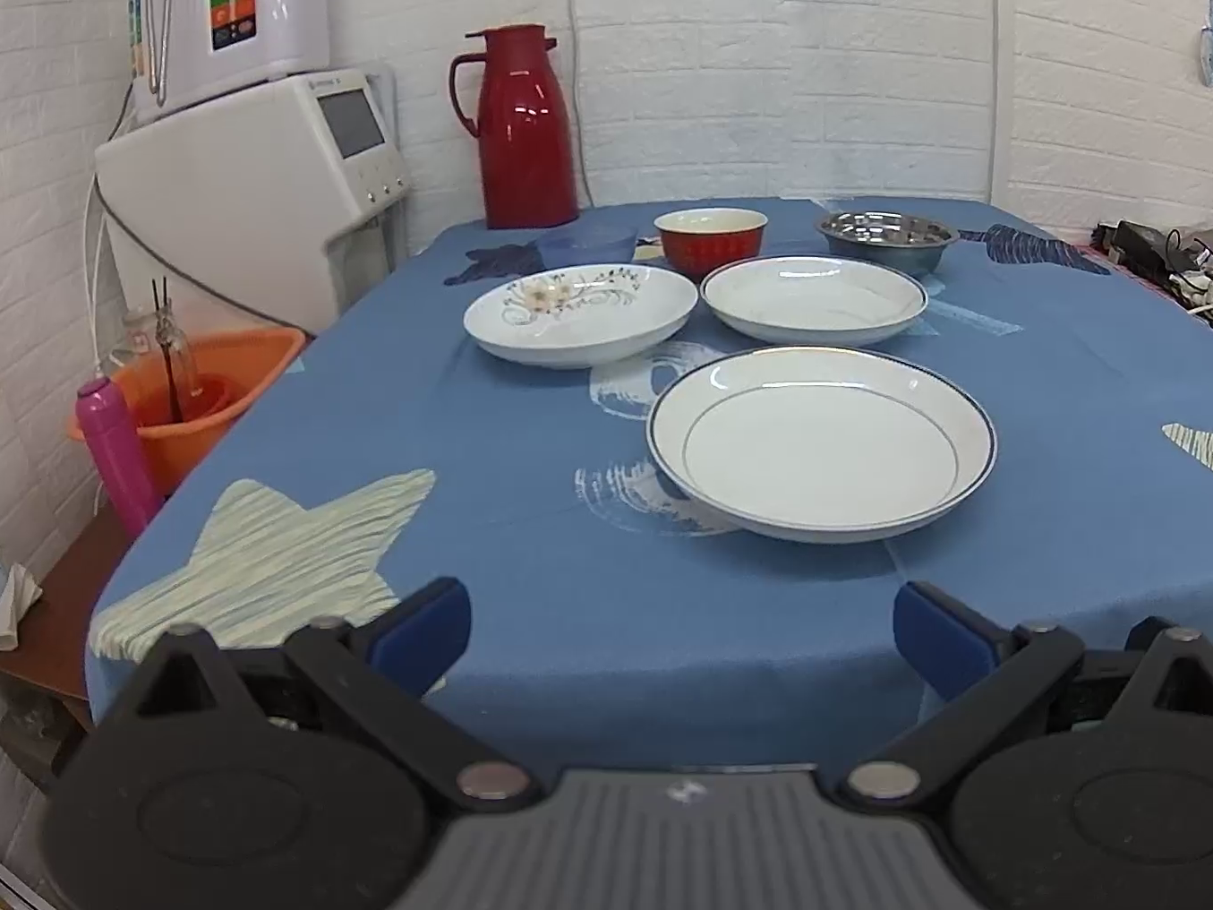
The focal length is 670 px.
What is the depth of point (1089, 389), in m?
0.423
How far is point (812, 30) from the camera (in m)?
0.890
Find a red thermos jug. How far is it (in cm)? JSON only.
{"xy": [525, 141], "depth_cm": 84.5}
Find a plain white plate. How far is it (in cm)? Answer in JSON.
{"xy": [813, 444], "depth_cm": 35.8}
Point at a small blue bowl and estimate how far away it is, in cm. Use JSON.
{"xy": [584, 242], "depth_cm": 80.9}
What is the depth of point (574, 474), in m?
0.360
